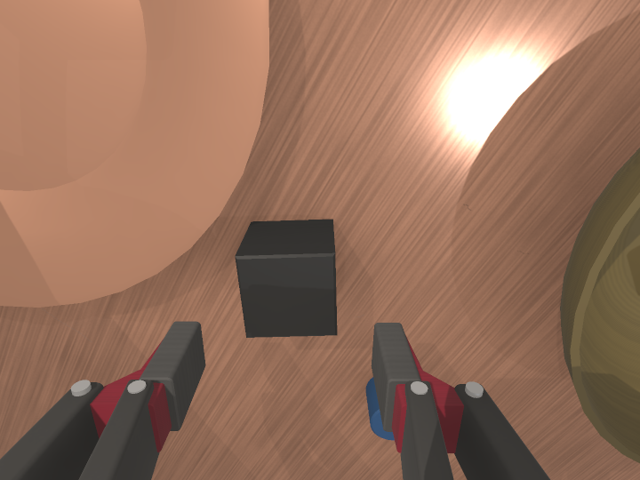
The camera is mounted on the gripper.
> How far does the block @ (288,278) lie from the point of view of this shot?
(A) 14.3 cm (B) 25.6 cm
(A) 14.3 cm
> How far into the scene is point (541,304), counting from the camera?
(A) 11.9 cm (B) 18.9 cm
(B) 18.9 cm
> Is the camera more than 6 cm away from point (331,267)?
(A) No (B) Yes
(B) Yes
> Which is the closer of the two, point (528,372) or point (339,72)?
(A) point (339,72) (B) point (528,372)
(A) point (339,72)
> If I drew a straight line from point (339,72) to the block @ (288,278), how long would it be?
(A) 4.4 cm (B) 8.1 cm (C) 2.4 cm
(B) 8.1 cm
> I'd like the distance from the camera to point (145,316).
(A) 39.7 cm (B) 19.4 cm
(B) 19.4 cm
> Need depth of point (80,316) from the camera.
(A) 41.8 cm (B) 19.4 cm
(B) 19.4 cm
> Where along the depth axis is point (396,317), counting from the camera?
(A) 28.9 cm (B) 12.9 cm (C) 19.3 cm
(C) 19.3 cm
